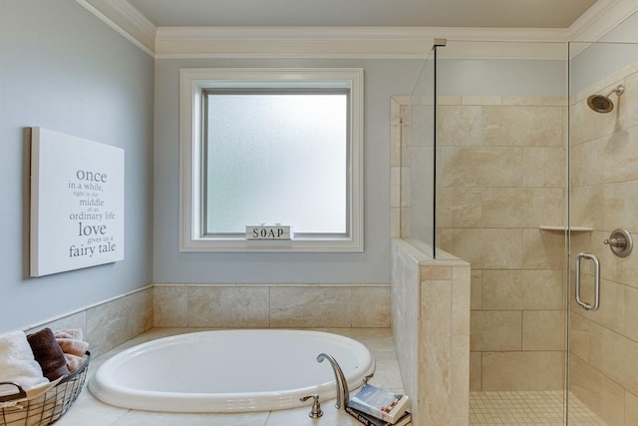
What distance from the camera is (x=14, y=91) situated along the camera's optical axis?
4.67 ft

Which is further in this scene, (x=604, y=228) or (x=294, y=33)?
(x=294, y=33)

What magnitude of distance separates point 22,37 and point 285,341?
1900 mm

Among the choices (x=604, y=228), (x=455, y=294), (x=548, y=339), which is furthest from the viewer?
(x=548, y=339)

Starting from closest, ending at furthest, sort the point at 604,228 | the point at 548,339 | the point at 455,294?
the point at 455,294 → the point at 604,228 → the point at 548,339

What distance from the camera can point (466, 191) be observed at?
219 cm

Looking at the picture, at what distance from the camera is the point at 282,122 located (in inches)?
100.0

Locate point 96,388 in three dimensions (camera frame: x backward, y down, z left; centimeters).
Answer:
(-151, 73, 93)

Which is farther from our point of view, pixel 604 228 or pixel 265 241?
pixel 265 241

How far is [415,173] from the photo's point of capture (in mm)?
2018

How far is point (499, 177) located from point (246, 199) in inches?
64.6

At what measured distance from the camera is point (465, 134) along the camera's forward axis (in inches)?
86.1

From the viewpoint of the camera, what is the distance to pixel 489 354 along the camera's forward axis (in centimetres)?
214

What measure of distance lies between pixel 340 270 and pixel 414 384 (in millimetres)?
1077

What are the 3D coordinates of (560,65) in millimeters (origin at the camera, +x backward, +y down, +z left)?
(-2205, -894, -1466)

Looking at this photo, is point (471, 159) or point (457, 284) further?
point (471, 159)

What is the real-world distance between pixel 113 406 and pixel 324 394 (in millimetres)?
832

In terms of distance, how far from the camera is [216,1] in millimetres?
2039

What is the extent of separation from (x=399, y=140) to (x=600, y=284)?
1331 millimetres

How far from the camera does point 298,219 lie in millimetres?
2539

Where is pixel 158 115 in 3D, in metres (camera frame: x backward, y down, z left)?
(-2.41, -0.65, 1.07)

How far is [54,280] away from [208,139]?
1.31 metres

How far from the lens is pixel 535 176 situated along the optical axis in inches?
85.7
